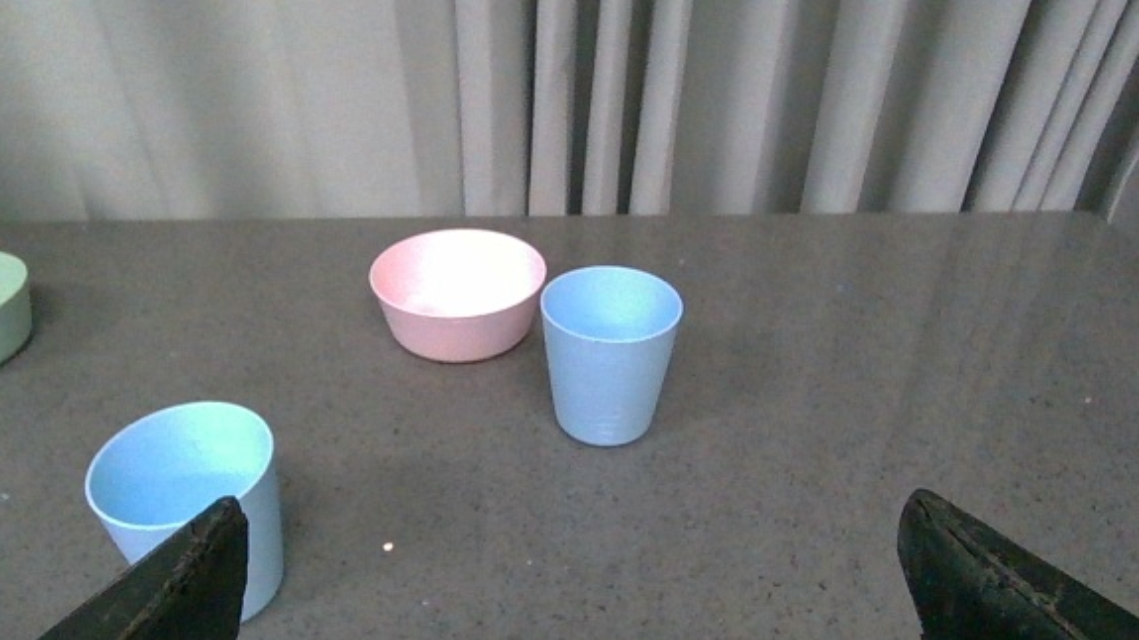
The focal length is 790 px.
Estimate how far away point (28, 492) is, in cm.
42.2
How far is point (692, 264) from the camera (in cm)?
62.8
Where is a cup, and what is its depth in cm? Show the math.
Position in the image: (613, 318)
Edge pixels: (612, 266), (612, 444)
Apparent size = 444 - 266 = 178 px
Physical size ~ 10.2 cm
Depth = focal length * physical size / apparent size = 790 * 10.2 / 178 = 45.3 cm
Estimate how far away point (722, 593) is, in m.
0.36
